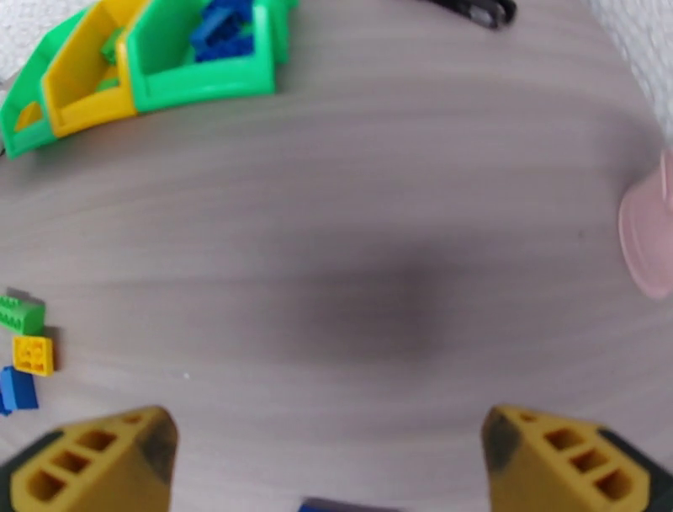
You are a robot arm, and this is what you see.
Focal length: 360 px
<question>The yellow bin at (78, 88) — how much sideways and how much up or down to line up?</question>
<answer>10.7 inches to the left and 5.0 inches up</answer>
<question>Moving forward 4.7 inches along where it's aimed, does the hand stay short of the yellow bin at (78, 88)?</question>
<answer>yes</answer>
